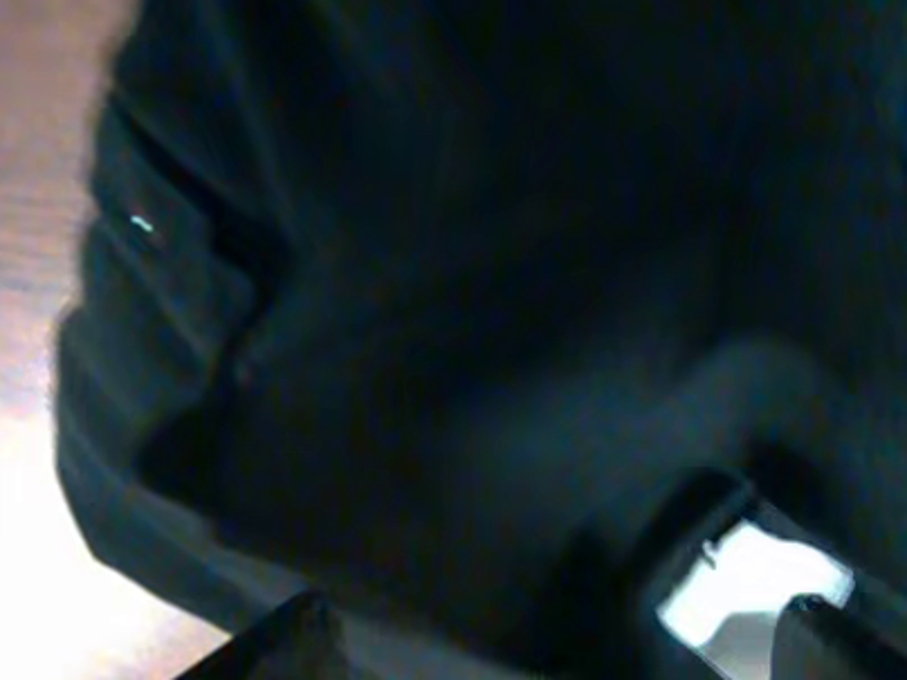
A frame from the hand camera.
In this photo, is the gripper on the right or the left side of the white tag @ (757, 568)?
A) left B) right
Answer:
A
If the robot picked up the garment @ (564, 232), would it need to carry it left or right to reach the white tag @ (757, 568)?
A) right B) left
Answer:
A
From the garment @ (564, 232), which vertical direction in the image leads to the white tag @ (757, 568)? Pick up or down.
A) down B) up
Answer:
A
